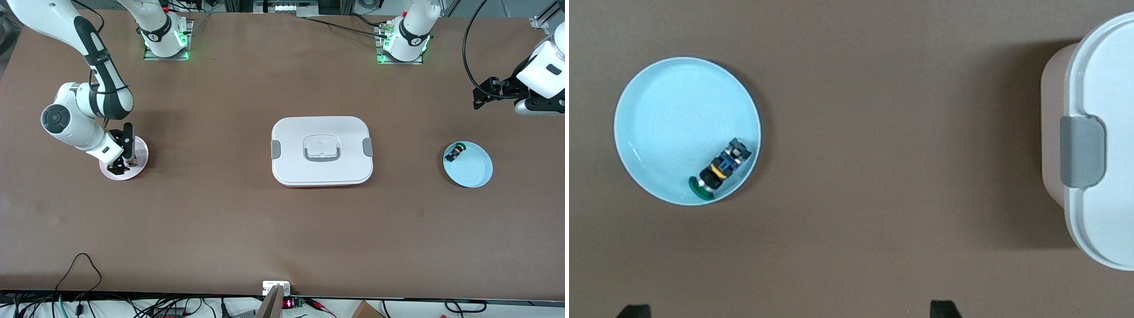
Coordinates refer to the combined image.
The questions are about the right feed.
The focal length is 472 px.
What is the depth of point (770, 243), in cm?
61.3
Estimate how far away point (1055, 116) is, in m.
0.46
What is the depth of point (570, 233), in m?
0.63
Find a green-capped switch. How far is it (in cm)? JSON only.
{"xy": [719, 171], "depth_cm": 56.2}
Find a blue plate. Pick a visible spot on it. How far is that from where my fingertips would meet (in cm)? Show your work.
Where the fingertips would meet: pixel (794, 310), depth ≈ 16.4 cm
Blue plate: pixel (661, 126), depth ≈ 59.8 cm
Ahead = object depth − fingertip depth = 59.8 − 16.4 = 43.4 cm
Right of the fingertips ≈ -19.6 cm
Down from the fingertips ≈ -7.0 cm
Straight-line distance = √(ahead² + right² + down²) = √(43.4² + (-19.6)² + (-7.0)²) = 48.1 cm
